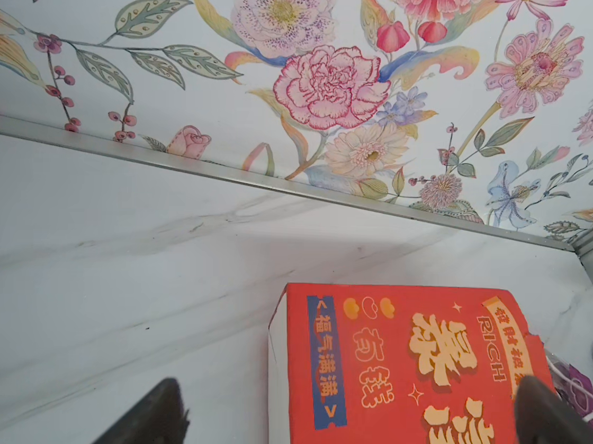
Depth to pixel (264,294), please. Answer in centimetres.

45.7 centimetres

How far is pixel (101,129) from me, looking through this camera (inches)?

20.3 inches

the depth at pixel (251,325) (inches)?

17.0 inches

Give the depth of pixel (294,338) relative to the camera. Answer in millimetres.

316 millimetres

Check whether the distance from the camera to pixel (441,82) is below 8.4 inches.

Nope

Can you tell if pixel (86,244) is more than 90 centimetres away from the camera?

Nope

